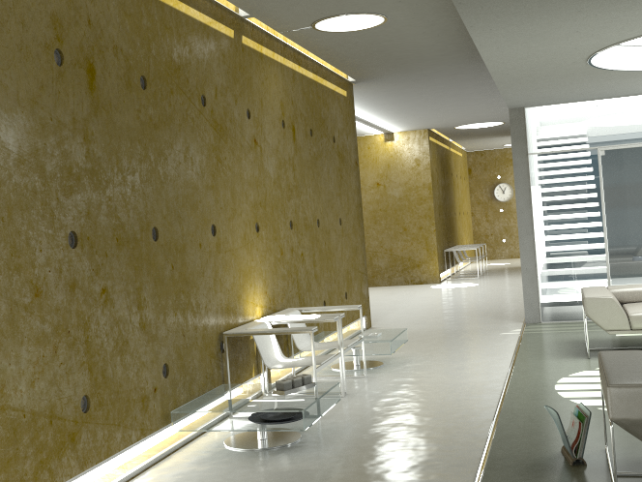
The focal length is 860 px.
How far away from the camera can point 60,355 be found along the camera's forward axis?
4.46 meters

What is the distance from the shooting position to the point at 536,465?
485cm

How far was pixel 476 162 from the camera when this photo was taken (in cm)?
2585

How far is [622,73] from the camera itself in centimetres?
860

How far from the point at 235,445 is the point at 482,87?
8655 mm

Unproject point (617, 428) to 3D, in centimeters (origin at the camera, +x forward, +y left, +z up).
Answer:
(552, -187, -118)

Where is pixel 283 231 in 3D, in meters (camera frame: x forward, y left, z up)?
(8.25, 0.36, 0.09)

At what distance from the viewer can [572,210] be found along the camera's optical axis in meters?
10.7

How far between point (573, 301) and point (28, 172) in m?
8.00

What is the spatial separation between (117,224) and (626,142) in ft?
24.2

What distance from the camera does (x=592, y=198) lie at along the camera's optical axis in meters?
10.6

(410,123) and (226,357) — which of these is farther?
(410,123)

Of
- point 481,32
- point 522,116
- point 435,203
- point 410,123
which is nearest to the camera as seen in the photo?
point 481,32

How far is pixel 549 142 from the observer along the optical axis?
10.7 meters

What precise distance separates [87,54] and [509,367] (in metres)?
4.84

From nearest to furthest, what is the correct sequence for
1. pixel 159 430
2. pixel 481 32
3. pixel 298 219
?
pixel 159 430 → pixel 481 32 → pixel 298 219

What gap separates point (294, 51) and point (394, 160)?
31.6ft

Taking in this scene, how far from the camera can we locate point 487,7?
17.6ft

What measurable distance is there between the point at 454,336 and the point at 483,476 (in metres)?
5.54

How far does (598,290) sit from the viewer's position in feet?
27.9

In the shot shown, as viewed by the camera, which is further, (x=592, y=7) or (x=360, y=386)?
(x=360, y=386)

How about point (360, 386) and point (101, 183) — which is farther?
point (360, 386)

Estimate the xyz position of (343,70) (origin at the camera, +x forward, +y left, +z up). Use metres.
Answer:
(10.50, -0.28, 2.09)
